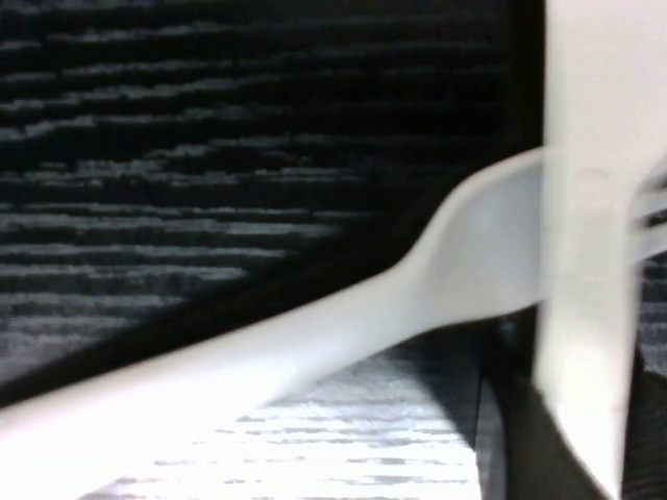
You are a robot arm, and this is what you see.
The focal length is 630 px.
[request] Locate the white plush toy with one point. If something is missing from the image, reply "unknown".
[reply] unknown
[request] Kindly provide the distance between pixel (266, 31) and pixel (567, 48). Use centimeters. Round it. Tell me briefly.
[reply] 5 cm or so.
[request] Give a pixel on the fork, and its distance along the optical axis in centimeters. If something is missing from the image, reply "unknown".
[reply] (313, 322), 11 cm
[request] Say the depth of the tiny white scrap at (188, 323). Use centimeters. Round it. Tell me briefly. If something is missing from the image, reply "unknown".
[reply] unknown
